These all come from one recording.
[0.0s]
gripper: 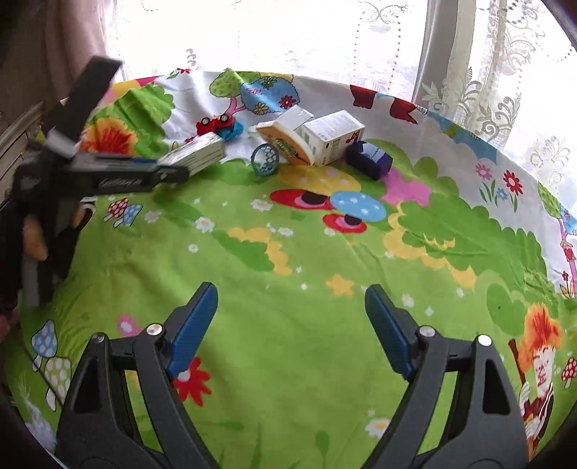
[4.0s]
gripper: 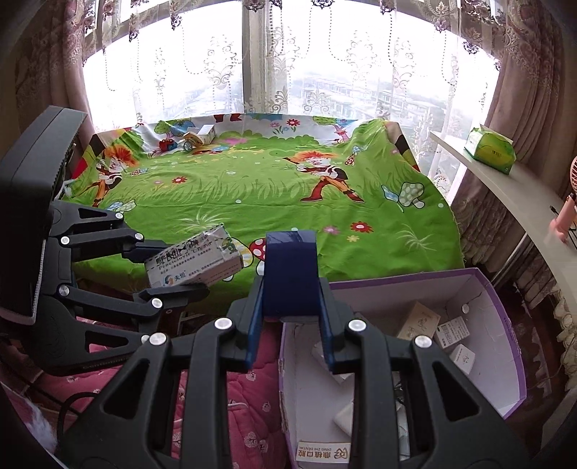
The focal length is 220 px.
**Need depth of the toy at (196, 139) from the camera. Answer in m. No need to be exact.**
0.61 m.

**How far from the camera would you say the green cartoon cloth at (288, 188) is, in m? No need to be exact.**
0.43 m.

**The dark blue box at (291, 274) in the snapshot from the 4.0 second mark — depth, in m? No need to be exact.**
0.10 m.

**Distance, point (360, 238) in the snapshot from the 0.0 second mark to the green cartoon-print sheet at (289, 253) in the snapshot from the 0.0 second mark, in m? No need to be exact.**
0.06 m.

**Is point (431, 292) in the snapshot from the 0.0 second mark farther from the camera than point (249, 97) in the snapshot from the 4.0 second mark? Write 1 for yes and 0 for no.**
0

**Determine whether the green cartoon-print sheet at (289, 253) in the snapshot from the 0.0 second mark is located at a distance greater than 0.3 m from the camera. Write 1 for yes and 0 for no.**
0

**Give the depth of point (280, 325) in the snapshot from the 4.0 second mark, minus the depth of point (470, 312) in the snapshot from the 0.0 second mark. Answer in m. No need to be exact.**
0.15 m.

